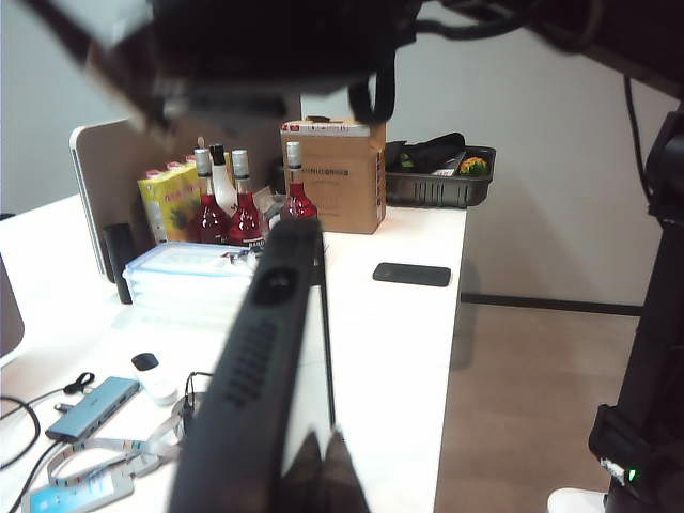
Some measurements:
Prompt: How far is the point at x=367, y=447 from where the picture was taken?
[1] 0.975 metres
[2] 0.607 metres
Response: 2

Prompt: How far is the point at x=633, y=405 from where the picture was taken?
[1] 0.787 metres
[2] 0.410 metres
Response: 2

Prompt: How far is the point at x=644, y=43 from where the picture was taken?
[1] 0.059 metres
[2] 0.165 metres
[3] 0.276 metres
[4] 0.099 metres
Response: 3

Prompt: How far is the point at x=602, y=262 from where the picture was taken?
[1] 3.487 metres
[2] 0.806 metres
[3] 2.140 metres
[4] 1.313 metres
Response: 3

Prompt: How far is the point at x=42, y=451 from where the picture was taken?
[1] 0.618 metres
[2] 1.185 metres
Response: 1

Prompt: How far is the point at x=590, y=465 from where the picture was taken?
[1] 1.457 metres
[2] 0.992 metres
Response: 1

